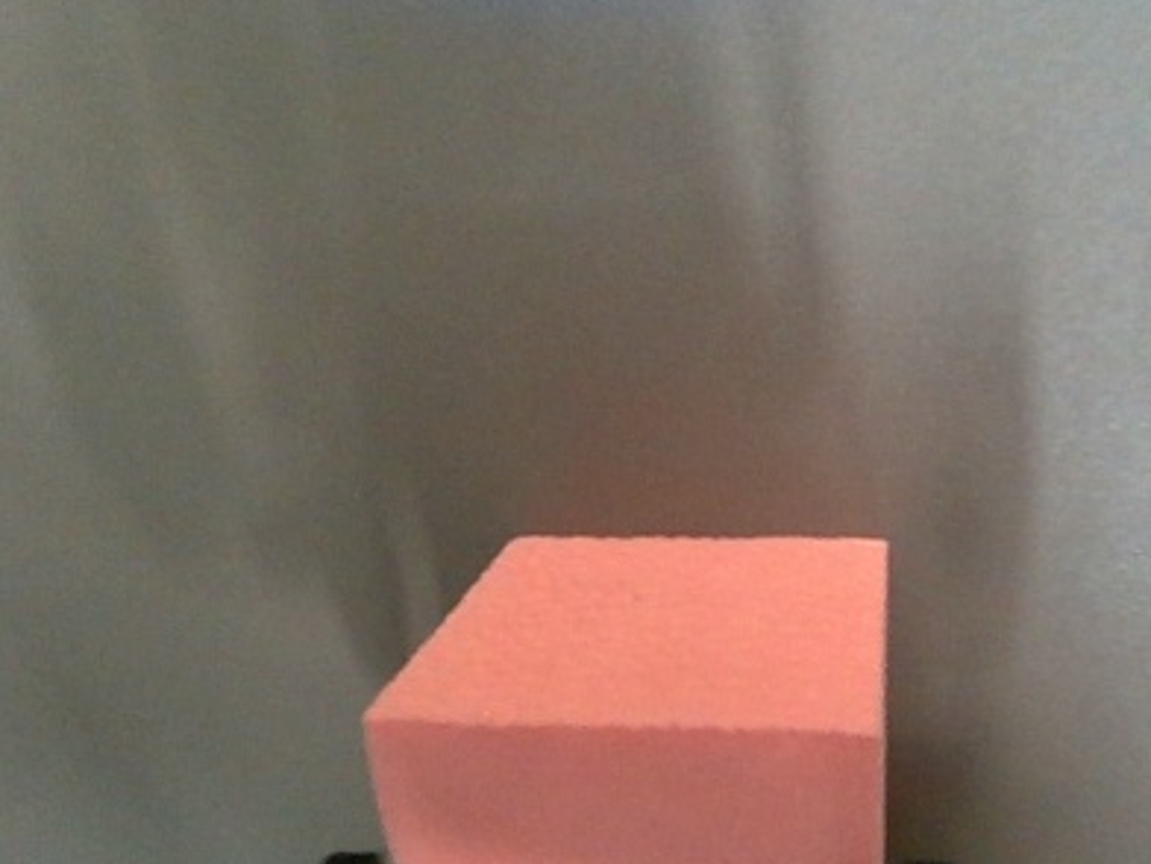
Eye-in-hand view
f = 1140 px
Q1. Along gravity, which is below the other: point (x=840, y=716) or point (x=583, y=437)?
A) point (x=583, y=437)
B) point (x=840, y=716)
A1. A) point (x=583, y=437)

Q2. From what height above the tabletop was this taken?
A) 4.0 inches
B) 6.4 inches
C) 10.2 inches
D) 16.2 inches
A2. B) 6.4 inches

